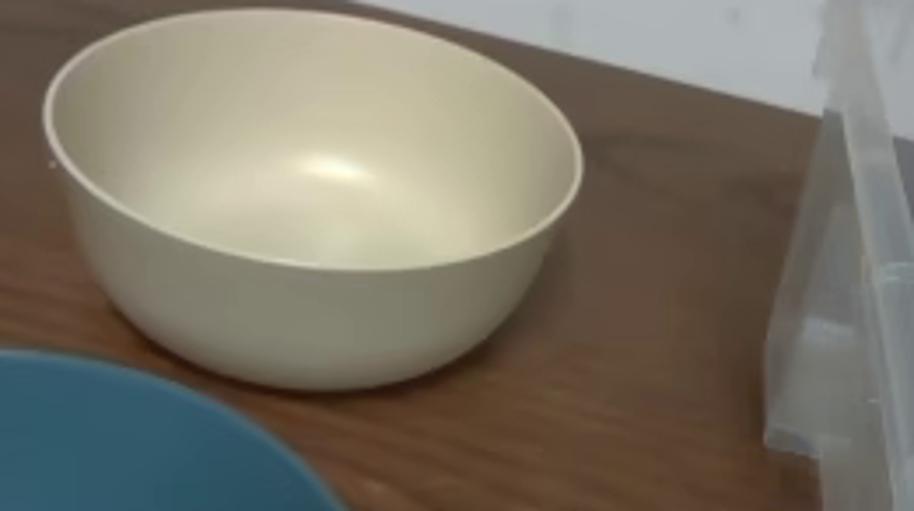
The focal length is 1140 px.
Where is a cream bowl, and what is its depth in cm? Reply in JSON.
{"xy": [323, 173], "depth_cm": 43.9}
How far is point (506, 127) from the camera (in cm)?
41.1
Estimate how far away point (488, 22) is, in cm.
60.6
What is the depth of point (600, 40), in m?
0.604
